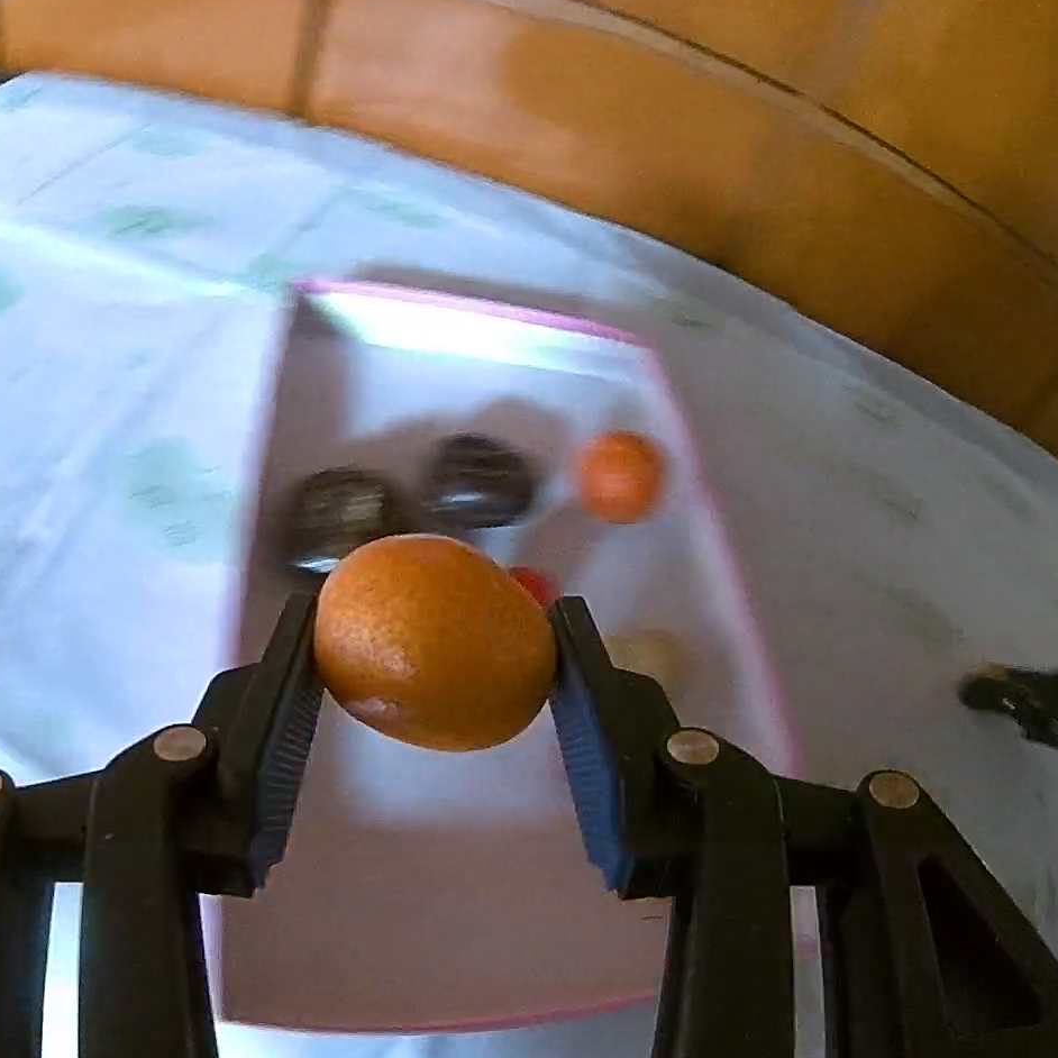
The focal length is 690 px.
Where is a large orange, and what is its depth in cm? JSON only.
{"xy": [435, 648], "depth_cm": 9.4}
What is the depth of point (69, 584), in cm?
21.5
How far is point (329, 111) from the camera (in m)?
0.525
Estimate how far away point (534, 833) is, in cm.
19.1
